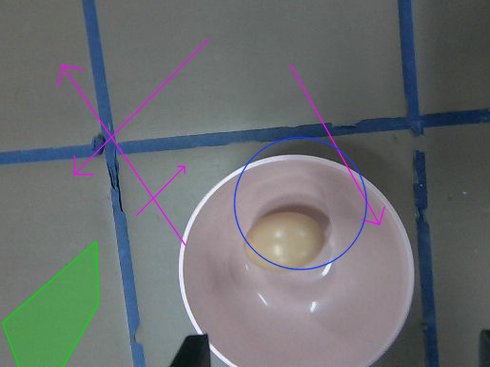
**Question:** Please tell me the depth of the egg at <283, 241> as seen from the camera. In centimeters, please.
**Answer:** 30.9

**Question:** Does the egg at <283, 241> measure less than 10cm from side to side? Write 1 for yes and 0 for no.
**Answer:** 1

